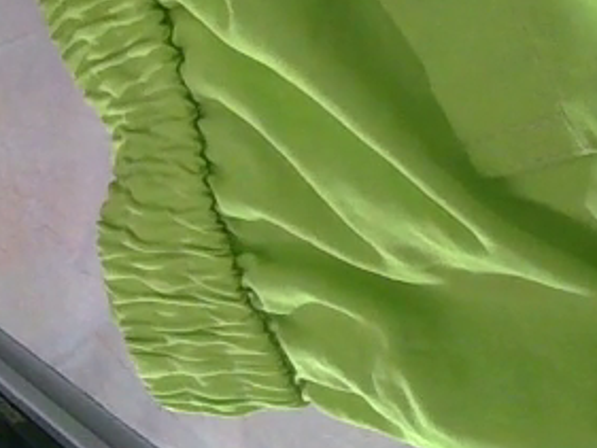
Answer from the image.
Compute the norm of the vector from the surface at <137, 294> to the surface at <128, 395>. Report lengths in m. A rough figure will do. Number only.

0.19

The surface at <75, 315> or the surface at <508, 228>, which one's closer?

surface at <508, 228>

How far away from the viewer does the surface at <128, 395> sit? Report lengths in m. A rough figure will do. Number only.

0.39

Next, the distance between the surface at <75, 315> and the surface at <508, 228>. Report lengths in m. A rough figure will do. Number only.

0.31

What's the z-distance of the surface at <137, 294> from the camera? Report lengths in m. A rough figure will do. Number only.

0.22

